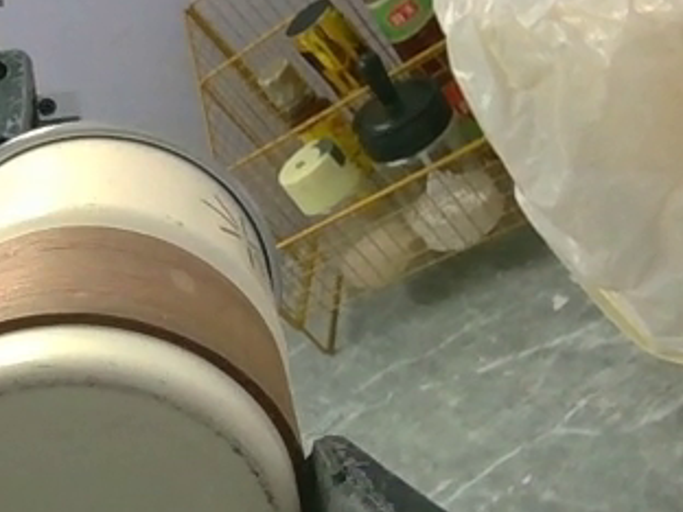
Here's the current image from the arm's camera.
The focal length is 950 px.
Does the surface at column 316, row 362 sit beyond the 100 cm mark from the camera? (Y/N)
N

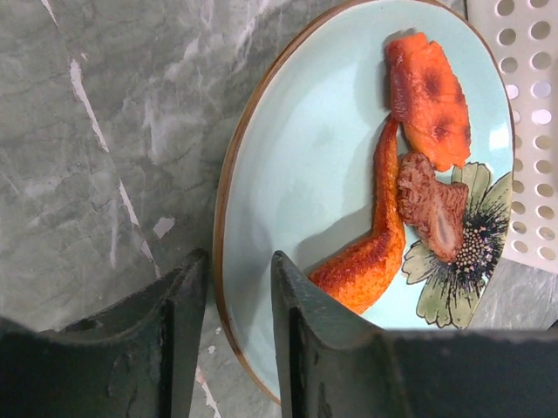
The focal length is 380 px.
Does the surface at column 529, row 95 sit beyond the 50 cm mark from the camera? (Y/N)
N

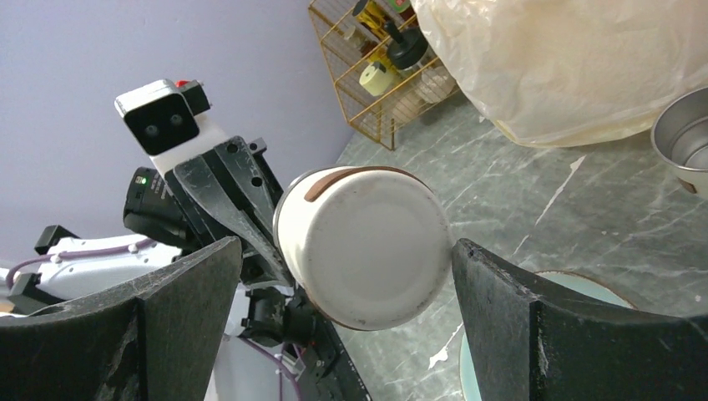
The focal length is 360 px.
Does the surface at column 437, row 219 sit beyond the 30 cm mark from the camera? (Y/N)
N

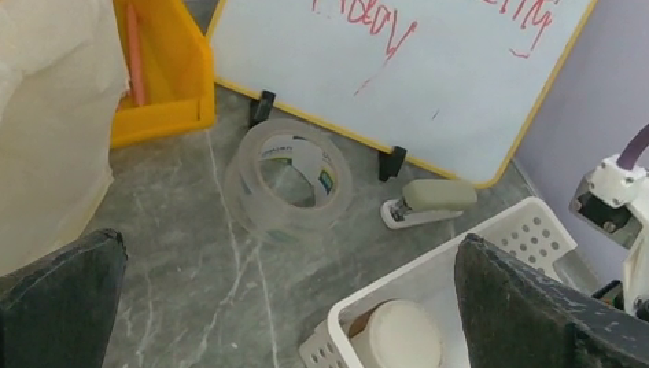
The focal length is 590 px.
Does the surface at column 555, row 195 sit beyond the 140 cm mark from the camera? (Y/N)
N

